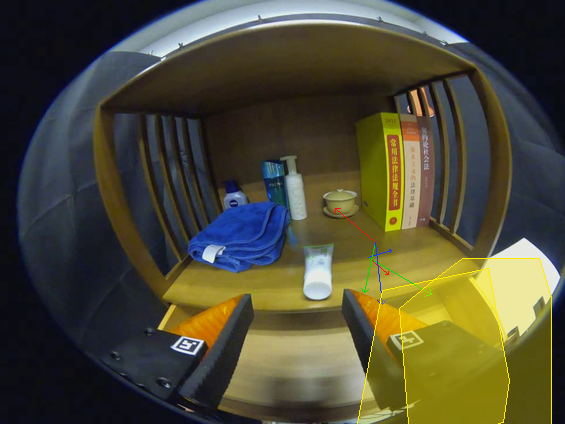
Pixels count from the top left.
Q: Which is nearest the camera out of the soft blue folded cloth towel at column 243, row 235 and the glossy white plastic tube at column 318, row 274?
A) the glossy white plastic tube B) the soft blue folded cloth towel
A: A
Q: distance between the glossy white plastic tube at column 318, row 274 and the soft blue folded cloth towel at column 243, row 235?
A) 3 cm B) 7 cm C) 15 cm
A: C
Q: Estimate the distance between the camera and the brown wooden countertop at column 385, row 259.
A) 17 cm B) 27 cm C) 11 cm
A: B
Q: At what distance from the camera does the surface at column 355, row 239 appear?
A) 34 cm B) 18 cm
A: A
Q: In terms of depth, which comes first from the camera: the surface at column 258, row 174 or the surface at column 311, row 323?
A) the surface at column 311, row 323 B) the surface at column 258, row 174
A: A
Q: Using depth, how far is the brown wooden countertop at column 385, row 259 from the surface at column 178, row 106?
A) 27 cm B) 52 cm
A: B
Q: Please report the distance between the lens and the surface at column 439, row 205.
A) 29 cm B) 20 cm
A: A
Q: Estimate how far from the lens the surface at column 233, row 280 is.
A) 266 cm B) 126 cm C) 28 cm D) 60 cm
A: C
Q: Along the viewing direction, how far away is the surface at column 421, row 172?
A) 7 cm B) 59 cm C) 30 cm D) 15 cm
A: C
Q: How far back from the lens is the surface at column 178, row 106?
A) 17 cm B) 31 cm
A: B
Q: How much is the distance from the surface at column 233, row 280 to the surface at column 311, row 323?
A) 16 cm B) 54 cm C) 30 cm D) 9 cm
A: A
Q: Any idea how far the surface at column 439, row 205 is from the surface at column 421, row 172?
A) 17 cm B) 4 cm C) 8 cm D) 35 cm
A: C
